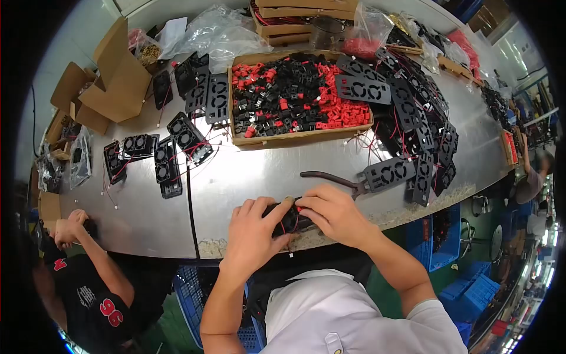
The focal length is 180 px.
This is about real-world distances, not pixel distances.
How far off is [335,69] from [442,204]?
47.0 centimetres

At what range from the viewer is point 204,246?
329mm

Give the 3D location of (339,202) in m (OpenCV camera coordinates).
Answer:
(0.072, 0.033, 0.267)

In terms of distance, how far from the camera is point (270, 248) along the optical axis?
0.889ft

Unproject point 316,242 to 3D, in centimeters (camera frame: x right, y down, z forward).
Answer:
(5.0, 12.5, 34.7)

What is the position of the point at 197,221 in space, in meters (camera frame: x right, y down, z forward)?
(-0.198, 0.086, 0.335)

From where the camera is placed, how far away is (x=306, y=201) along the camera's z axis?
0.290m

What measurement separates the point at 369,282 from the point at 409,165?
1.186ft

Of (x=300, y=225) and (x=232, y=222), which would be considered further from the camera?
(x=300, y=225)

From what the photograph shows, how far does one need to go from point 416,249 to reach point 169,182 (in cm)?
144.2

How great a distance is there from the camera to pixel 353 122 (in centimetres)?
36.4

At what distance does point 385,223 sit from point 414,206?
9.9 centimetres

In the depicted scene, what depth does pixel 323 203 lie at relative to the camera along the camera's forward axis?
0.893 feet

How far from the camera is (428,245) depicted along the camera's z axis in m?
0.892

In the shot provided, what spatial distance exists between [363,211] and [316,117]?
223mm

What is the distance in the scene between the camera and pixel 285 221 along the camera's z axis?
309 millimetres

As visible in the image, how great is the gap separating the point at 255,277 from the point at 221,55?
2.212ft

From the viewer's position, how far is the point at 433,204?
377mm

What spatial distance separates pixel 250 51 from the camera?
0.362m
